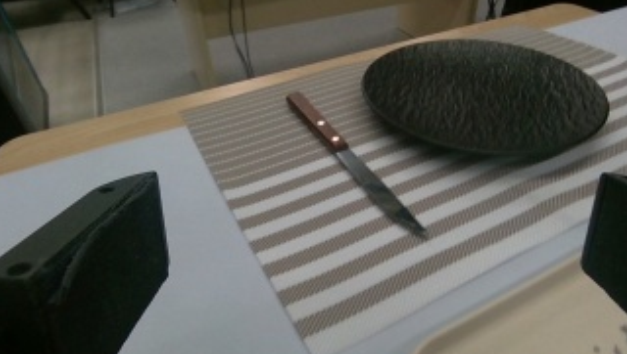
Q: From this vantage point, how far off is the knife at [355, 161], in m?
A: Looks like 0.33 m.
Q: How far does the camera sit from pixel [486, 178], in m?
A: Maybe 0.31 m.
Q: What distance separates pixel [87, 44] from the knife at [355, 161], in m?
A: roughly 2.57 m
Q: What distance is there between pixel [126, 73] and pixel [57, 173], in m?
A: Roughly 1.93 m in a straight line.
